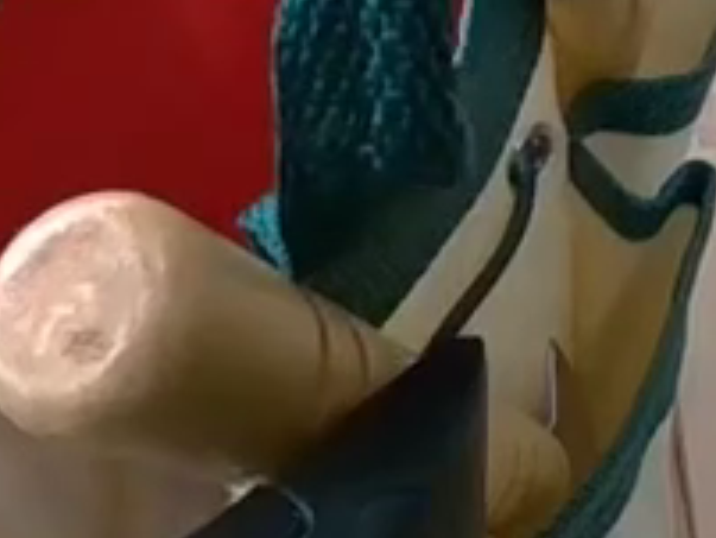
### Estimate the real-world distance between the spot at pixel 400,115 and the spot at pixel 144,55. Round it.
4 inches

### Estimate the real-world distance between the spot at pixel 507,144 and the spot at pixel 429,26. Round it.
1 inch

### The spot at pixel 144,55 is it farther from camera than the spot at pixel 400,115?
yes

### What's the distance to the spot at pixel 297,58 from the camera position? Round it.
4 inches

### In this picture, how far from the camera is the spot at pixel 507,144? Round it.
5 inches

### Between the spot at pixel 507,343 and the spot at pixel 429,26, which is at greater depth?
the spot at pixel 507,343

### Tell me the distance from the viewpoint to the spot at pixel 618,62. Round it.
5 inches

